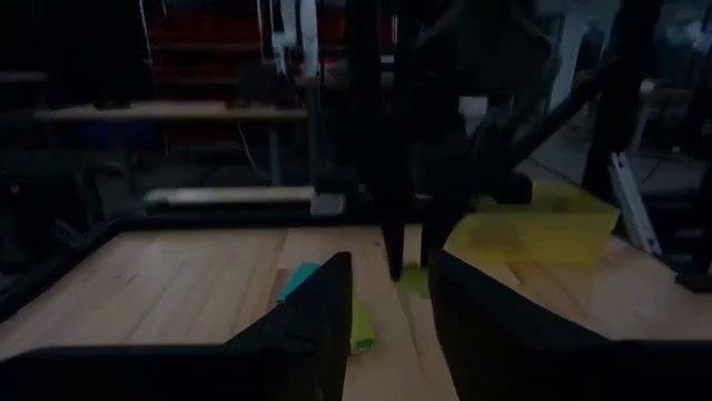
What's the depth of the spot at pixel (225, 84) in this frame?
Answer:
11.6 feet or so.
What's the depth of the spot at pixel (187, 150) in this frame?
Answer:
11.9 feet or so.
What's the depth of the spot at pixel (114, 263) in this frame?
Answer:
1.4 feet or so.
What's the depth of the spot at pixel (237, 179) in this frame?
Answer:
10.9 feet or so.
